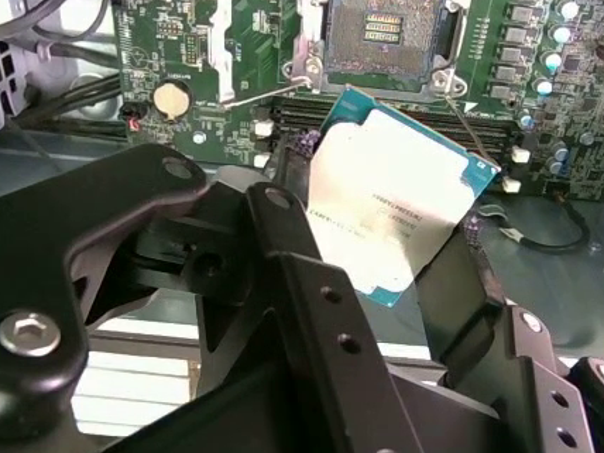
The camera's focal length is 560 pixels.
Question: From where the camera stands, is the spot at pixel (263, 4) or the spot at pixel (441, 438) closer?
Answer: the spot at pixel (441, 438)

Question: How far off is the spot at pixel (377, 26) from whoever took this picture?
Answer: about 29.3 cm

Question: which of the spot at pixel (13, 91) and the spot at pixel (407, 186) does the camera see from farther away
Answer: the spot at pixel (13, 91)

